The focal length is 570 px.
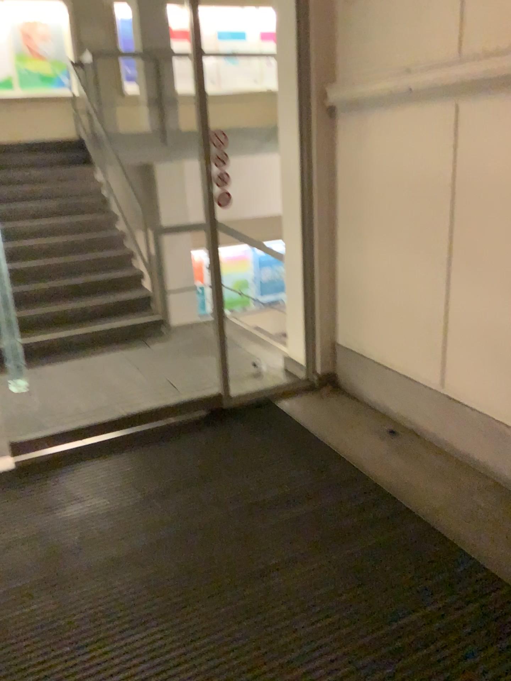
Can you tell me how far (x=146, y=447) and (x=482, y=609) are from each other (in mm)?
1908

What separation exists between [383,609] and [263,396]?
1911 millimetres

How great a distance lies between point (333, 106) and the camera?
3.27 m

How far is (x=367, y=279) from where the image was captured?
3301 millimetres

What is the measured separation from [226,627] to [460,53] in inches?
94.8

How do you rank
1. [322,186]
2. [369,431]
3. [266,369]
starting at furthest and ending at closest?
[266,369]
[322,186]
[369,431]

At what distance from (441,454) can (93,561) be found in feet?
5.79

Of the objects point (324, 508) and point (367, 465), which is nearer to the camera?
point (324, 508)

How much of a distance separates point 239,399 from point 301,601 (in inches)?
69.9

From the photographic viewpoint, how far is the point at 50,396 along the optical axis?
12.6 ft

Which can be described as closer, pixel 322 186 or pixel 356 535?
pixel 356 535

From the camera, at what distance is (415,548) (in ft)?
7.38

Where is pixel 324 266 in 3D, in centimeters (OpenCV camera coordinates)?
(44, -42, 353)

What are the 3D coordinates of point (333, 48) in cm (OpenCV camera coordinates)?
(44, -159, 316)

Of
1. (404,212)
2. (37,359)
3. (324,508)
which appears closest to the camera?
(324,508)

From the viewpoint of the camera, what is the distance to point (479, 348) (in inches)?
103

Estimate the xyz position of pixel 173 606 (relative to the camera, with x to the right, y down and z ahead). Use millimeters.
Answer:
(-293, 986, 2037)

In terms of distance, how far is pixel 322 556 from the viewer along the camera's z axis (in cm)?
224

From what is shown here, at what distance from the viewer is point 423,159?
270cm

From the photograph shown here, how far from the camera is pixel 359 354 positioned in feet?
11.6

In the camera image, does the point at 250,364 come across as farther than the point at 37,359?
No

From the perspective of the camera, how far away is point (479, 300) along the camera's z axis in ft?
8.38

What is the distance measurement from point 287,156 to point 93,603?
8.56 ft
